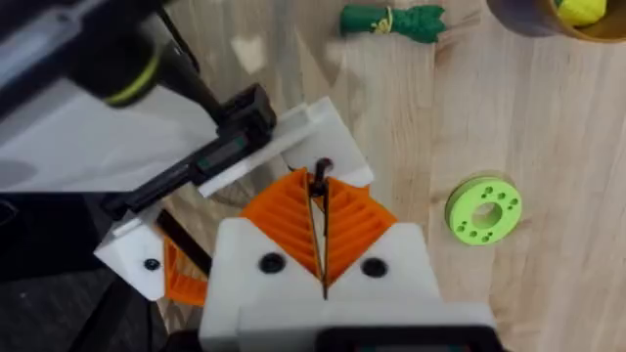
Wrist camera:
How far back from the lens is the surface at 558,125 in cm? Leave out the unit. 40.9
closer to camera: the small dark screw @ 321,168 or the green vegetable @ 392,20? small dark screw
Tell me the distance from the viewpoint to the surface at 401,243. Answer in cm. Leave out the unit. 14.9
What is the depth value of the surface at 247,252 in cm? Leave out the unit. 14.2
Farther one, the surface at 501,45 or the surface at 241,269? surface at 501,45
